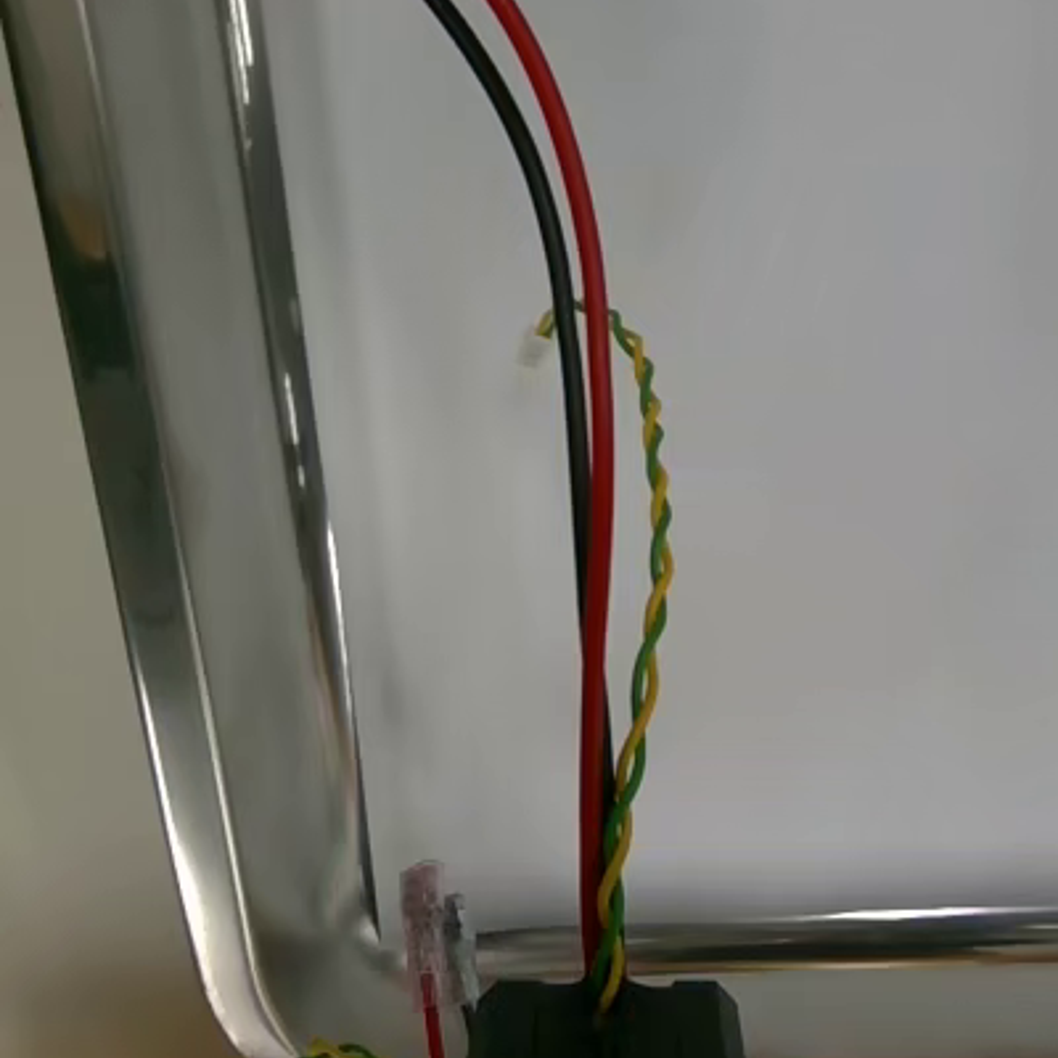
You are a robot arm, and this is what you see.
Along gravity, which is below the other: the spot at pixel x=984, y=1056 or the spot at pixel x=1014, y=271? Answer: It's the spot at pixel x=1014, y=271.
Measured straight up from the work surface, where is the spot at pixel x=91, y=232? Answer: It's 30 mm up.
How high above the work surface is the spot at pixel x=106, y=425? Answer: It's 31 mm up.
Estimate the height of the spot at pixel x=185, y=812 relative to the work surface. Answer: Its height is 32 mm.
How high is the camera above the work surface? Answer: It's 173 mm up.
